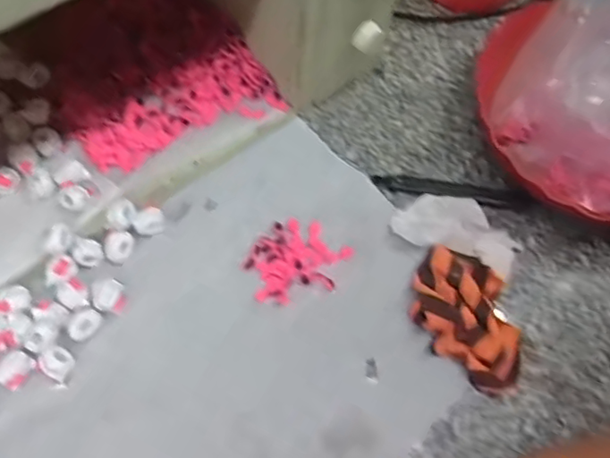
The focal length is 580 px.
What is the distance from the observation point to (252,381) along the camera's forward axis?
0.436 metres

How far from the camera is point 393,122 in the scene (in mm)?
553

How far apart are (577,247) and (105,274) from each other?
39.9cm

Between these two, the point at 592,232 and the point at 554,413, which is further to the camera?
the point at 592,232

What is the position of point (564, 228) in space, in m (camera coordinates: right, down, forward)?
(0.229, 0.000, 0.510)

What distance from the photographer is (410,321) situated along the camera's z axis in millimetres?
460

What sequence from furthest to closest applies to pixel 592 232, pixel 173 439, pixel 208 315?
pixel 592 232, pixel 208 315, pixel 173 439

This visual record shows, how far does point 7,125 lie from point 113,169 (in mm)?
95

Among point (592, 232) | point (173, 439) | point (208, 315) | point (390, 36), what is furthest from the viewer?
point (390, 36)

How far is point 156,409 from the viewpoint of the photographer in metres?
0.421

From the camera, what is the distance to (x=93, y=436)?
40.8cm

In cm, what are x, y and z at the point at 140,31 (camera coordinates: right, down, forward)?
(-15.2, -18.3, 53.7)

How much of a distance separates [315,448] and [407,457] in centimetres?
6.8

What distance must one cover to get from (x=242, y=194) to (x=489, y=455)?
0.284 meters

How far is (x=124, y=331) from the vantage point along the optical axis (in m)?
0.442

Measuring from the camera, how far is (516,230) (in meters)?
0.508

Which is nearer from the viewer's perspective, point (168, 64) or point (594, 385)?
point (594, 385)

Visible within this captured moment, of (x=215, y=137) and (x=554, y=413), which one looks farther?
(x=215, y=137)

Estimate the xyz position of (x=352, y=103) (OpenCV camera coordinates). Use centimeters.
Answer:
(4.6, -12.2, 56.0)

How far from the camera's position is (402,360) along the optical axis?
452 mm

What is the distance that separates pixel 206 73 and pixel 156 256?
0.178 m

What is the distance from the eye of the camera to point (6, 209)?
18.45 inches
